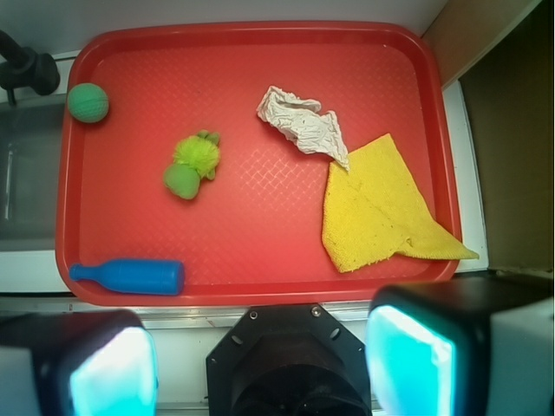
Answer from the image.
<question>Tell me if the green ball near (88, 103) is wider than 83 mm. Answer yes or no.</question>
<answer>No.</answer>
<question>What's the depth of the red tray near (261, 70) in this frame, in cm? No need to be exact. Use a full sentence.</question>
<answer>The range from the camera to the red tray near (261, 70) is 30 cm.</answer>
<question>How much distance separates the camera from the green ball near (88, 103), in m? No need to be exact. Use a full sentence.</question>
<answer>In camera coordinates, the green ball near (88, 103) has a depth of 0.27 m.</answer>
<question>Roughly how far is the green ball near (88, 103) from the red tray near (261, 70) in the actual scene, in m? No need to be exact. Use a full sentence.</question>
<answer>The distance separating the green ball near (88, 103) and the red tray near (261, 70) is roughly 0.18 m.</answer>
